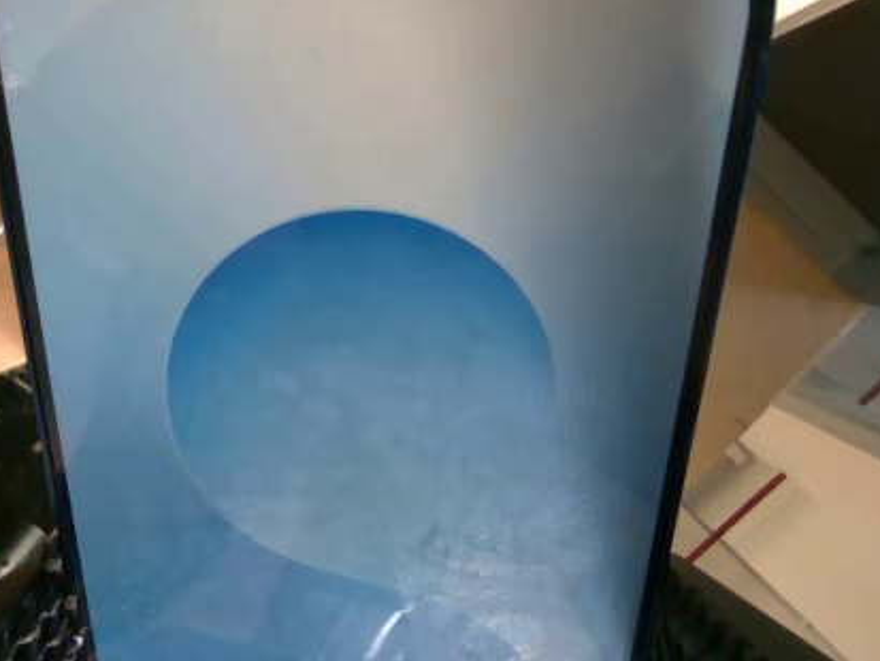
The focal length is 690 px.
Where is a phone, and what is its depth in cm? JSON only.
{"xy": [371, 171], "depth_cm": 7.3}
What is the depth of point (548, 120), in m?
0.071
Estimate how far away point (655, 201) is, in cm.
7.2
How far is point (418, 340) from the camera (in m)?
0.079
